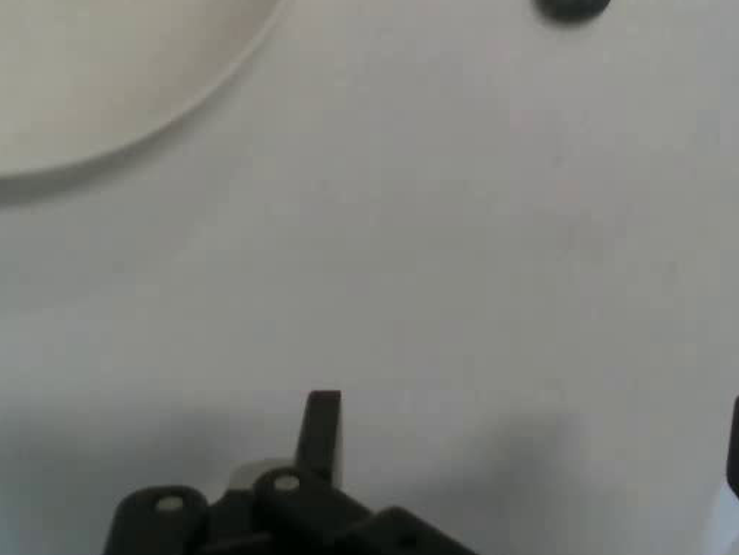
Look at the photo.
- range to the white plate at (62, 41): 0.249 m.
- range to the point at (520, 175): 0.266 m.
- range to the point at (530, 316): 0.271 m.
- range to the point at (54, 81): 0.249 m.
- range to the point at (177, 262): 0.262 m.
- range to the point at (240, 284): 0.264 m.
